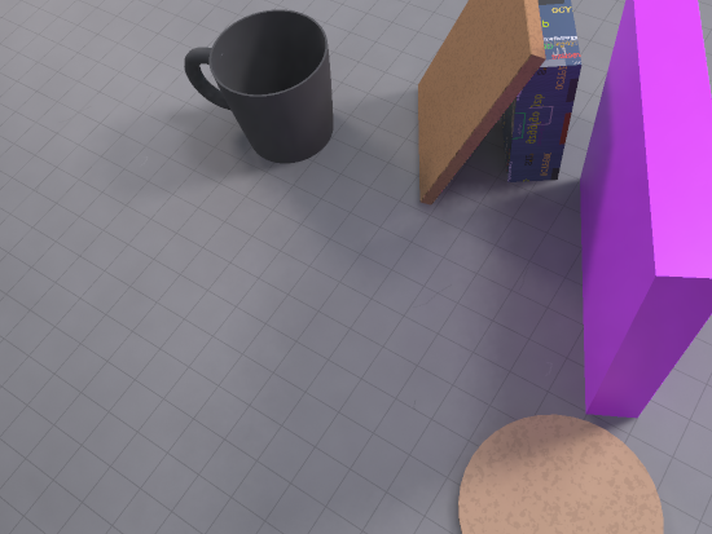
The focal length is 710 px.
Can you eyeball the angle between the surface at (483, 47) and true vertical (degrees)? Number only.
27

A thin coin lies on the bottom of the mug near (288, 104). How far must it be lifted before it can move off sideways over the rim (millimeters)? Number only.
65

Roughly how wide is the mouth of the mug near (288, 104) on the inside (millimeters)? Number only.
68

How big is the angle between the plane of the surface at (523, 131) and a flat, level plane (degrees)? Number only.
90

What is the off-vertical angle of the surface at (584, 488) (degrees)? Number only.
90

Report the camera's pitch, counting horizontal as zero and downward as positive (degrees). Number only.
59

